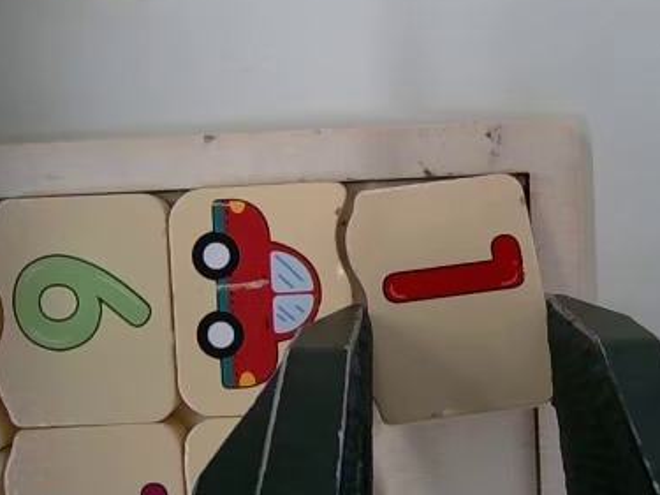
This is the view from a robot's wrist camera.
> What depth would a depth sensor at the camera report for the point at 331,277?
Approx. 10.9cm.
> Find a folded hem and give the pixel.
I can't spot any folded hem.
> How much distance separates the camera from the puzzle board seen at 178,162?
Approx. 11.3cm.
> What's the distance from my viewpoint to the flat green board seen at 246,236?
I can't answer that: there isn't a flat green board in the photo.
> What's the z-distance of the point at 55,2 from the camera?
Approx. 11.7cm.
